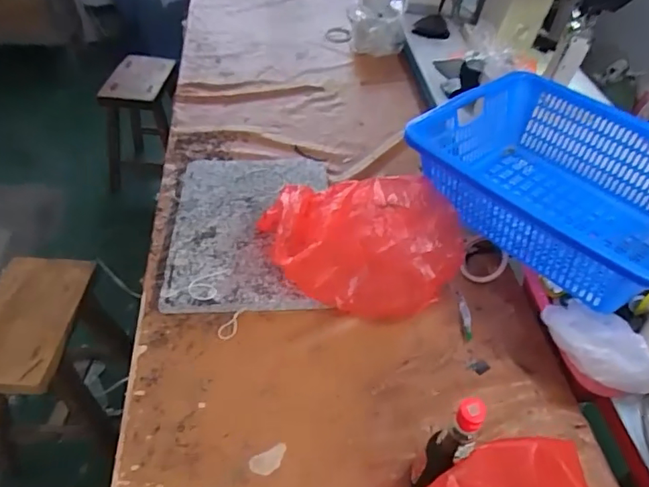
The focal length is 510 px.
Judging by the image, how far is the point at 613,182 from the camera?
3.471 ft

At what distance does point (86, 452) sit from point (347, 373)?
34.04 inches

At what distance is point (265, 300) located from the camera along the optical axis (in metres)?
0.894

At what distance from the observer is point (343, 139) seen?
130.4 centimetres

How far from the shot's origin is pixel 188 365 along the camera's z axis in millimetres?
827

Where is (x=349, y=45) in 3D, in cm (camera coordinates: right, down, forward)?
(8.4, -64.6, 168.3)

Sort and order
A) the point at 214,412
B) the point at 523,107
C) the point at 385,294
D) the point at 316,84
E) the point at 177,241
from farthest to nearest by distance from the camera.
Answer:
1. the point at 316,84
2. the point at 523,107
3. the point at 177,241
4. the point at 385,294
5. the point at 214,412

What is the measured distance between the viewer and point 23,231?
6.517 feet

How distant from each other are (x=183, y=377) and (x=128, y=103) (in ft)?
4.742

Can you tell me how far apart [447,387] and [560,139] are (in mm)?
643

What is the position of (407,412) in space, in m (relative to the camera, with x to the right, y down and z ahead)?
(0.126, 0.257, 0.773)

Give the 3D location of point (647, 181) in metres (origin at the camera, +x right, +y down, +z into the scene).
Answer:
(0.660, -0.127, 1.006)

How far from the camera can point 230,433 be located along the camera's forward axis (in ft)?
2.479

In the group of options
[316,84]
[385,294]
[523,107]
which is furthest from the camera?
[316,84]

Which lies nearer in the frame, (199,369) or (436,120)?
(199,369)

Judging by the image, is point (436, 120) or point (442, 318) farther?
point (436, 120)

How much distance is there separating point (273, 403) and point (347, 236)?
29.1cm

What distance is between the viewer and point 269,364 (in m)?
0.834

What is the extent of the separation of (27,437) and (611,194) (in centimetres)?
147.6

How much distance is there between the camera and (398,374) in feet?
2.689

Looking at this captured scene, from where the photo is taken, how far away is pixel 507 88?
112.4 centimetres

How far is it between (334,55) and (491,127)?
0.684 metres

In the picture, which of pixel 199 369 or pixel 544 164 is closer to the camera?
pixel 199 369
